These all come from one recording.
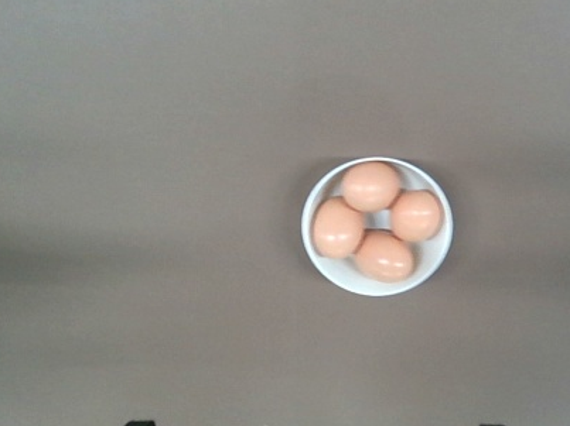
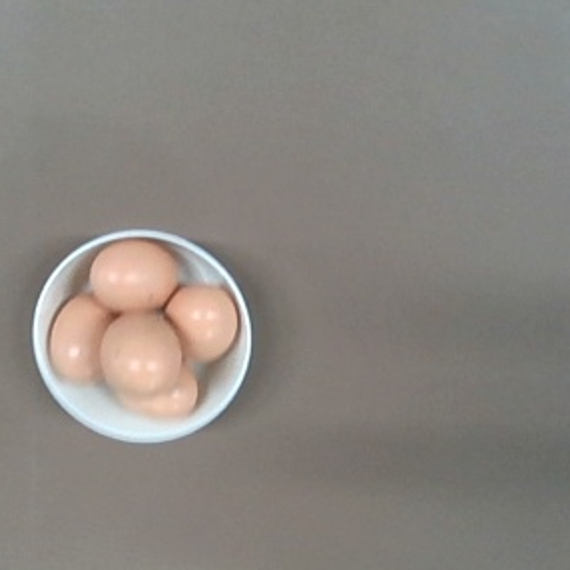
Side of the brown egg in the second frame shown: left.
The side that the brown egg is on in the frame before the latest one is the right.
